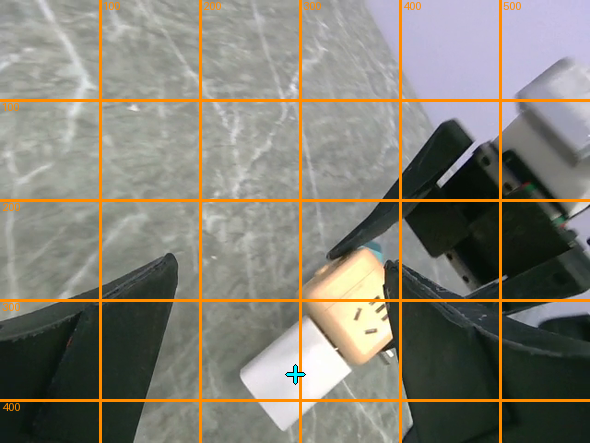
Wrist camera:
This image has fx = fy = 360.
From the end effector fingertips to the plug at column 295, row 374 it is 111 mm.
